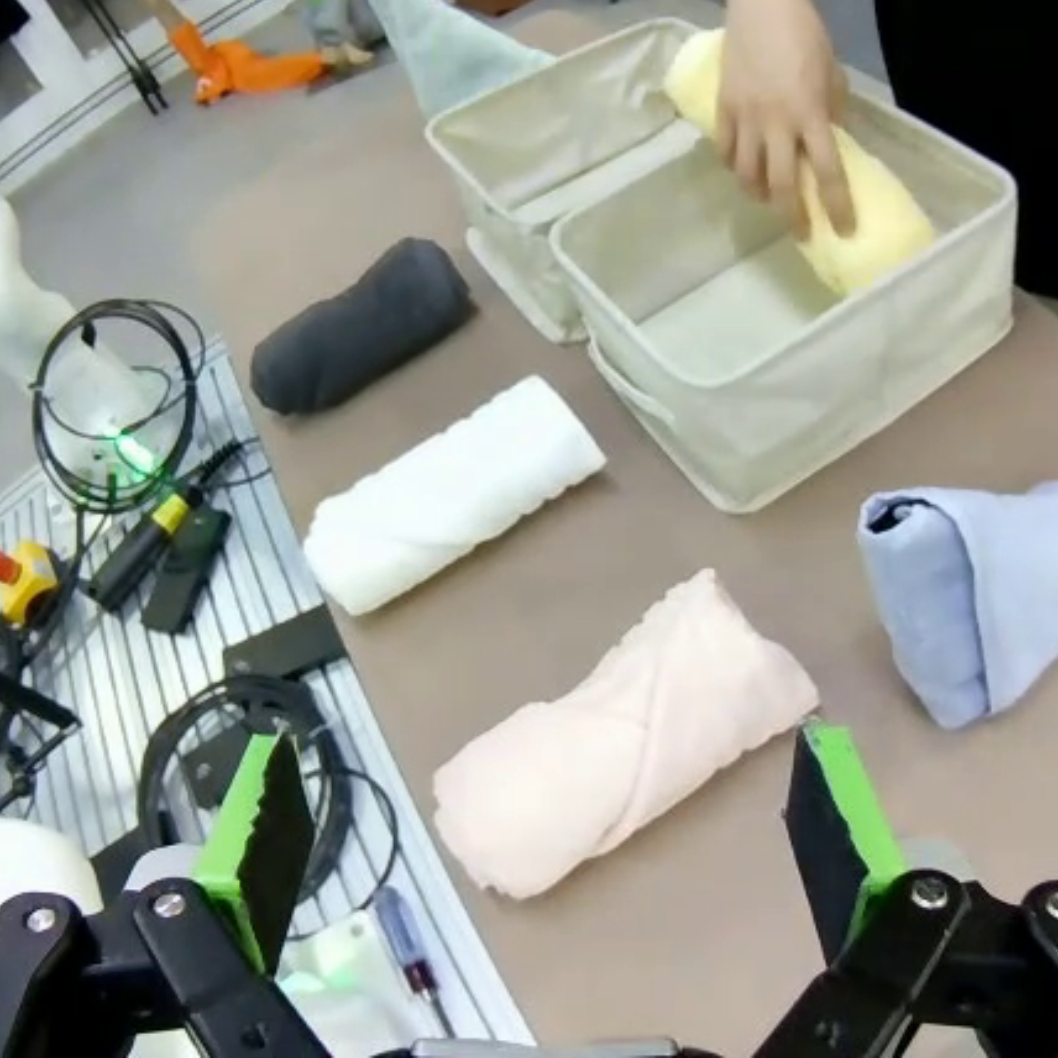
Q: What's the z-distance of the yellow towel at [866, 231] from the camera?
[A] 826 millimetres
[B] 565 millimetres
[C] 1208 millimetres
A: [B] 565 millimetres
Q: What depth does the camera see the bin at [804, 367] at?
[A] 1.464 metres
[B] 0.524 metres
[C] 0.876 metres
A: [B] 0.524 metres
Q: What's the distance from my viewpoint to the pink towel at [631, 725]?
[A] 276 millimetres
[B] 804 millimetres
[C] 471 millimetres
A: [C] 471 millimetres
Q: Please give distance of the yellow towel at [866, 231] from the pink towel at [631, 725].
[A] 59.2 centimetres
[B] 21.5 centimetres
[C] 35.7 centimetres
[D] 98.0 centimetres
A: [C] 35.7 centimetres
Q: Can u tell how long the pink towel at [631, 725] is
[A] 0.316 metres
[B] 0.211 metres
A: [B] 0.211 metres
